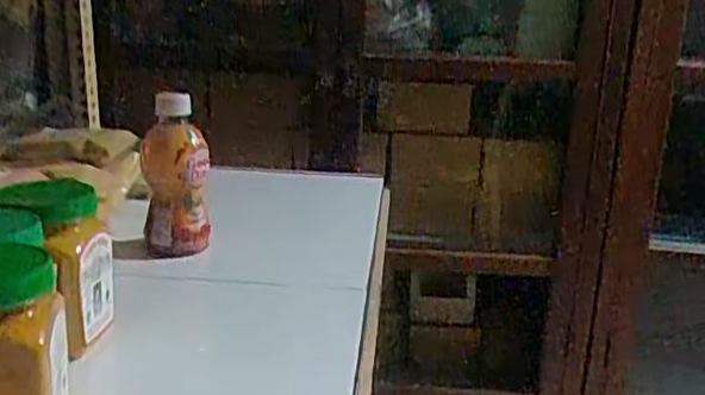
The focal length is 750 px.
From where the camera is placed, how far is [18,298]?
0.36m

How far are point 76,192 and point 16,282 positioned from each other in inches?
5.11

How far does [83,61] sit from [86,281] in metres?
0.63

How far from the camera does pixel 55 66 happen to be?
1.11 metres

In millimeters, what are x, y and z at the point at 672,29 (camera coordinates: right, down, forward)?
(138, -73, 321)

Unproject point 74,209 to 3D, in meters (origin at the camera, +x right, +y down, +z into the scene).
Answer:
(-0.176, 0.008, 0.472)

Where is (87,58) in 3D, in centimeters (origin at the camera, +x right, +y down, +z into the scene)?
(-36.3, -19.0, 102.2)

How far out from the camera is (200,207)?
0.69m

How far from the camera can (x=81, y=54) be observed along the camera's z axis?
103.0 cm

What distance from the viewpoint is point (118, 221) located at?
81.4cm

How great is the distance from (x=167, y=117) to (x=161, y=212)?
0.288ft

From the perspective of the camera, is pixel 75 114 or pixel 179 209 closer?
pixel 179 209

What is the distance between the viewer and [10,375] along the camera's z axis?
13.78 inches

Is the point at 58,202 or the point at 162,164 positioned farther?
the point at 162,164

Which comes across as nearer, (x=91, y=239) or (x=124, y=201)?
(x=91, y=239)

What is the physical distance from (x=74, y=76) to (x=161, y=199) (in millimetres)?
489

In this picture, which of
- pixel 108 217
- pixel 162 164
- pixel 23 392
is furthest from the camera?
pixel 108 217

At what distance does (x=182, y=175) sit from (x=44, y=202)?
211mm

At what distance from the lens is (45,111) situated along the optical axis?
48.95 inches

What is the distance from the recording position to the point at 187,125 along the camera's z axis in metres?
0.68

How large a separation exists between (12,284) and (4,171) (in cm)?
26.3

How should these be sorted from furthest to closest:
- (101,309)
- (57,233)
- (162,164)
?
(162,164), (101,309), (57,233)

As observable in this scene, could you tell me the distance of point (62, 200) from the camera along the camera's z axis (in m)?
0.47
